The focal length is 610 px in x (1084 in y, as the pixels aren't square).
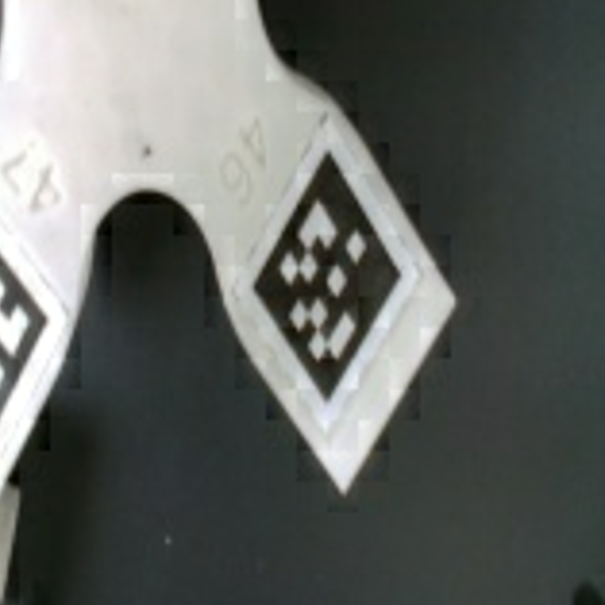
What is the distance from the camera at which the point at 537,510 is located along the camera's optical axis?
0.175m

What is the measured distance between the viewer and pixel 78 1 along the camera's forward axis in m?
0.099

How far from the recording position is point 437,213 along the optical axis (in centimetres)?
15.6

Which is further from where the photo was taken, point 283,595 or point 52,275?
point 283,595

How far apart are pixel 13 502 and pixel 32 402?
0.170 feet

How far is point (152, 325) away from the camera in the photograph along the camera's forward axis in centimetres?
15.1

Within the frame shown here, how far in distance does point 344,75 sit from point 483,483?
0.075 meters

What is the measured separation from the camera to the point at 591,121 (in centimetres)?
15.7

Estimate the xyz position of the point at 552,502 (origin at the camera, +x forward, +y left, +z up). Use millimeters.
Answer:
(175, -70, -32)

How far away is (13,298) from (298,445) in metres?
0.079

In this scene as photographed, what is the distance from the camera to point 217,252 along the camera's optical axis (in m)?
0.109

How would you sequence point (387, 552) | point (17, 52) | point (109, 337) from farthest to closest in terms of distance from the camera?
point (387, 552)
point (109, 337)
point (17, 52)

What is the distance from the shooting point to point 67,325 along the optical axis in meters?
0.108

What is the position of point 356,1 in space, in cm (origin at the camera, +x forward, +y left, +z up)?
(14.4, -1.3, 4.0)

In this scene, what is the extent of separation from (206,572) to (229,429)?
2.5 cm

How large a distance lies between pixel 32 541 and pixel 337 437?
89 mm

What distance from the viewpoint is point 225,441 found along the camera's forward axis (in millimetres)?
159

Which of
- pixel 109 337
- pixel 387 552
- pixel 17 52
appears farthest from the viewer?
pixel 387 552

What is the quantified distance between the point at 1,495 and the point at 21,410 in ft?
0.155

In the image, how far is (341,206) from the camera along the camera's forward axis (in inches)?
4.36

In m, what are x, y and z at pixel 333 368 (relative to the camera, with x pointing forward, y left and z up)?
(0.116, -0.006, -0.007)

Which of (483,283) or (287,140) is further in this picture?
(483,283)
